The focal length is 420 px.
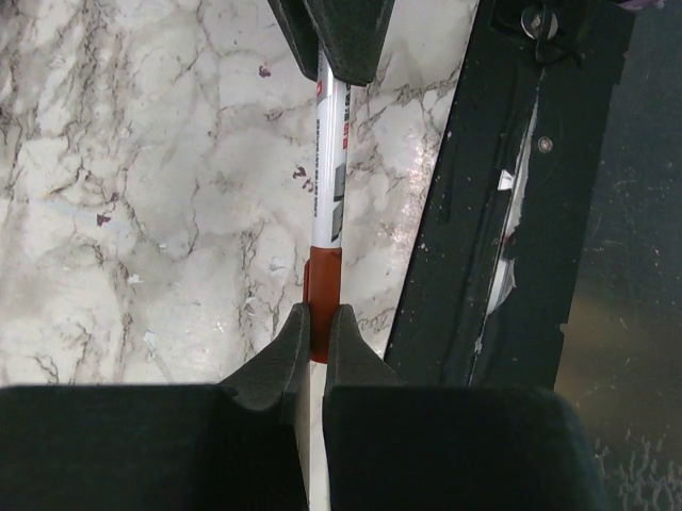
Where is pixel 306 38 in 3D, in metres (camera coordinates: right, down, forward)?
(-0.012, -0.068, 0.126)

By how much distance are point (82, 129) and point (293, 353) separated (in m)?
0.273

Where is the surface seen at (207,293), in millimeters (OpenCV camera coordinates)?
(-92, 22, 280)

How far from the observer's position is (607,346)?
0.308 meters

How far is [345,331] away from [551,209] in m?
0.260

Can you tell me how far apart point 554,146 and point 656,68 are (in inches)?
4.60

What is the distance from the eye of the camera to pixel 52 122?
280mm

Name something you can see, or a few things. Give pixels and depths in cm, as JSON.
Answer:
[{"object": "red cap", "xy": [323, 287], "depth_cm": 14.1}]

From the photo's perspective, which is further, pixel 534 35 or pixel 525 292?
pixel 534 35

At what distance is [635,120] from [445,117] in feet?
0.516

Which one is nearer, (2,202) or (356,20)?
(356,20)

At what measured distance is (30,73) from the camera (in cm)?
28.1

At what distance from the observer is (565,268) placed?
31.0cm

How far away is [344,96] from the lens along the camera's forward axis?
0.124m

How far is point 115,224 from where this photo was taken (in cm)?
27.8

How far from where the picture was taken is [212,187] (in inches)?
11.34

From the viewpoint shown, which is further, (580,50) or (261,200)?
(580,50)

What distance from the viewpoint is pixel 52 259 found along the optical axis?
271 millimetres
